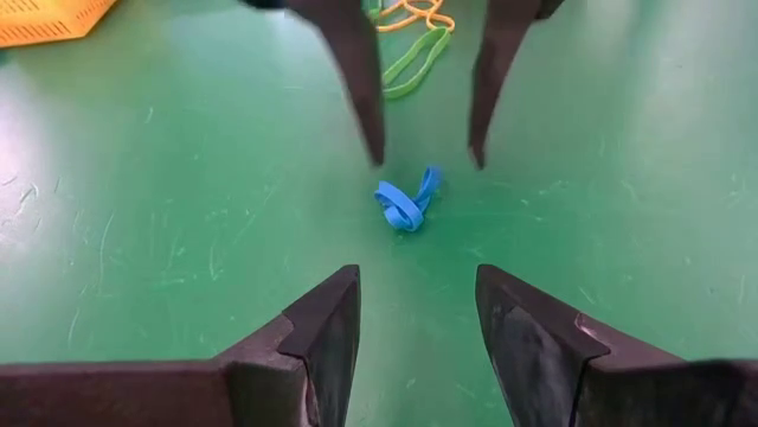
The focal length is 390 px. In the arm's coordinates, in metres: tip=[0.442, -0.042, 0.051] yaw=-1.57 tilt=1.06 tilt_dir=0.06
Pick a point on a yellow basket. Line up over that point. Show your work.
Yellow basket: at (38, 21)
Going straight down, the gripper lands at: (423, 352)
Gap right in the image ≈ -0.321 m
Gap up in the image ≈ 0.298 m
Image right, in the arm's axes = (cos(yaw), sin(yaw)) = (cos(-1.57), sin(-1.57)) = (0.001, -1.000)
Image up, in the arm's axes = (-sin(yaw), cos(yaw)) = (1.000, 0.001)
Move = gap right × image right + gap up × image up = -0.321 × (0.001, -1.000) + 0.298 × (1.000, 0.001) = (0.298, 0.321) m
Goal = tip + move = (0.442, -0.042) + (0.298, 0.321) = (0.740, 0.279) m
Length of the move = √(0.298² + 0.321²) = 0.438 m
Lined up before the move (within 0.02 m)? 0.438 ≥ 0.02, so no
